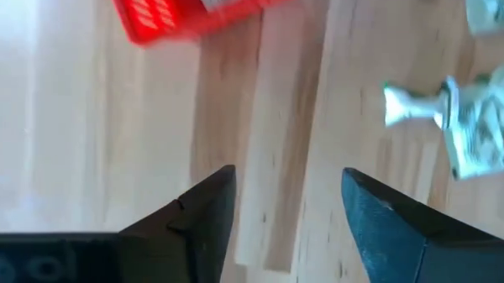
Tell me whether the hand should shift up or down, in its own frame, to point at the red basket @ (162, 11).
up
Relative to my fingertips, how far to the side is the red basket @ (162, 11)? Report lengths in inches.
3.1 in to the left
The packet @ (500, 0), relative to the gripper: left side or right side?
right
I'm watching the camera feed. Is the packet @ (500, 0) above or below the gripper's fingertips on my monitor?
above
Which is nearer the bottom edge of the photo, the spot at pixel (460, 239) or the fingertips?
the spot at pixel (460, 239)
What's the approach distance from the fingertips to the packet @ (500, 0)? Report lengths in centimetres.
about 9.5 cm
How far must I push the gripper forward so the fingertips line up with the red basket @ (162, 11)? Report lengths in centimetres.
about 9.2 cm
